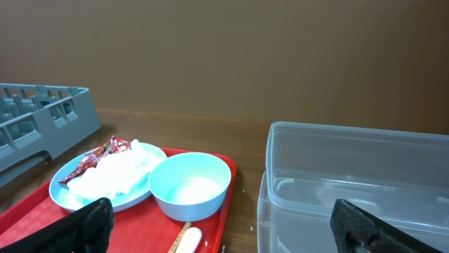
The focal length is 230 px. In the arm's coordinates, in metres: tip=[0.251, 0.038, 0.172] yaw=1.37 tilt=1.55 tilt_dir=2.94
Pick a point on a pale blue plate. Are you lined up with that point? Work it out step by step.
Pale blue plate: pixel (66, 200)
Going straight down, the gripper lands: below the picture
Gap right in the picture ~ -0.237 m
Gap up in the picture ~ 0.186 m
Picture right, in the arm's axes = (cos(yaw), sin(yaw)) = (cos(1.37), sin(1.37)) = (0.199, 0.980)
Picture up, in the arm's axes = (-sin(yaw), cos(yaw)) = (-0.980, 0.199)
Move = gap right * picture right + gap up * picture up = -0.237 * (0.199, 0.980) + 0.186 * (-0.980, 0.199) = (-0.229, -0.195) m
New position = tip + move = (0.251, 0.038) + (-0.229, -0.195) = (0.022, -0.157) m
Distance to move = sqrt((-0.229)**2 + (-0.195)**2) = 0.301 m
Lined up (within 0.02 m)? 0.301 >= 0.02, so no
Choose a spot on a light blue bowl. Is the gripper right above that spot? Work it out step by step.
Light blue bowl: pixel (189, 180)
Going straight down, the gripper lands: below the picture
Gap right in the picture ~ -0.055 m
Gap up in the picture ~ 0.237 m
Picture right, in the arm's axes = (cos(yaw), sin(yaw)) = (cos(1.37), sin(1.37)) = (0.199, 0.980)
Picture up, in the arm's axes = (-sin(yaw), cos(yaw)) = (-0.980, 0.199)
Move = gap right * picture right + gap up * picture up = -0.055 * (0.199, 0.980) + 0.237 * (-0.980, 0.199) = (-0.243, -0.007) m
New position = tip + move = (0.251, 0.038) + (-0.243, -0.007) = (0.008, 0.031) m
Distance to move = sqrt((-0.243)**2 + (-0.007)**2) = 0.243 m
Lined up (within 0.02 m)? 0.243 >= 0.02, so no
